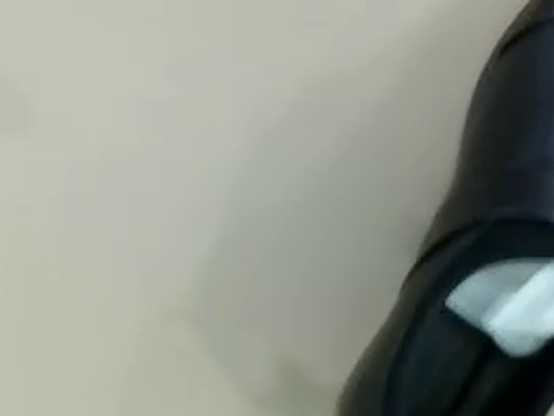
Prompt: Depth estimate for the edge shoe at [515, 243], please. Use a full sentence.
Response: The distance between the lens and the edge shoe at [515, 243] is 243 mm.

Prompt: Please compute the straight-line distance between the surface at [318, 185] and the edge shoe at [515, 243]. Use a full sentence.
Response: The segment joining the surface at [318, 185] and the edge shoe at [515, 243] has a length of 114 mm.

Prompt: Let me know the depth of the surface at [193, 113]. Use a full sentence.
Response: The distance from the camera to the surface at [193, 113] is 337 mm.

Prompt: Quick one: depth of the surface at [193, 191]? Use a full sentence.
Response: The camera sees the surface at [193, 191] at a depth of 338 mm.

